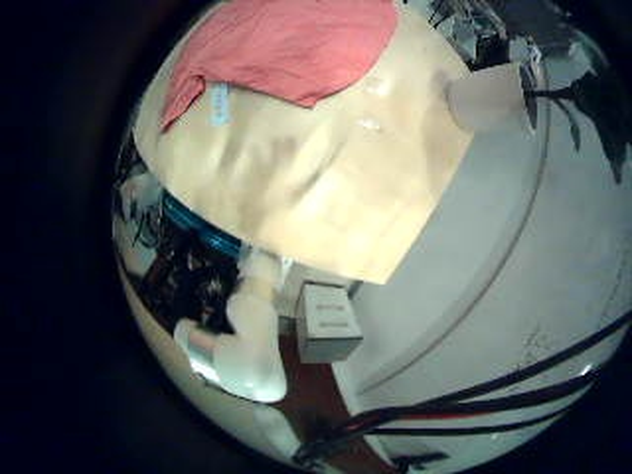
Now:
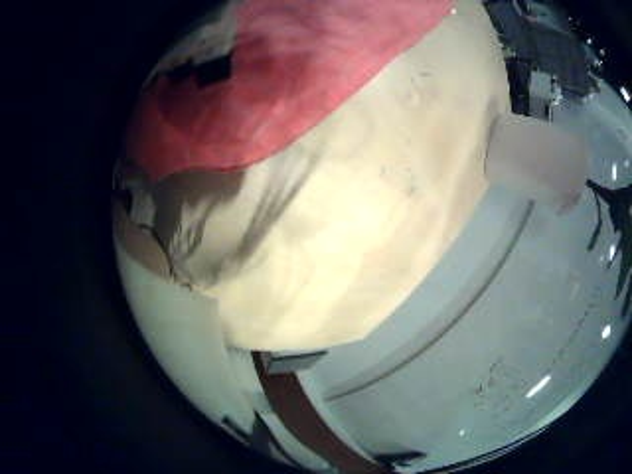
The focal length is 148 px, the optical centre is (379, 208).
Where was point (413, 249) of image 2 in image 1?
[398, 179]
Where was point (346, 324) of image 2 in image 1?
[356, 248]
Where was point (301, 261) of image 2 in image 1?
[324, 166]
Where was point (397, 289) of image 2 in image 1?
[397, 221]
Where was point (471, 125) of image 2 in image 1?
[418, 96]
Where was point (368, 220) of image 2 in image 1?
[357, 147]
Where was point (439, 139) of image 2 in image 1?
[391, 106]
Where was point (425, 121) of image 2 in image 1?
[378, 99]
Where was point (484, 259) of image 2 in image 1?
[503, 228]
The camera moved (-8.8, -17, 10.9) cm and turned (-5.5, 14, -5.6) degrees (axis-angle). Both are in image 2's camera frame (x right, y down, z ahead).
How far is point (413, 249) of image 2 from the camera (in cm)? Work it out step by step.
Same point in image 1: (398, 179)
Lens distortion: small
With the camera's turn undone = (398, 179) rotated by (5.5, -14, 5.6) degrees = (365, 164)
Parallax in y = 164 − 249 = -85 px
Pixels from centre = 164 − 208 = -44 px
Depth = (focal length × move down − pixels from centre × move ahead) ÷ parallax = (148 × (-17) − (-44) × 10.9) ÷ (-85) = (-2516 − (-479.6)) ÷ (-85) = -2036.4 ÷ (-85) = 24.0 cm
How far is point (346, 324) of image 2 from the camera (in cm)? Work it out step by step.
Same point in image 1: (356, 248)
Lens distortion: too large to triangulate
Depth by eye ≈ 23.6 cm
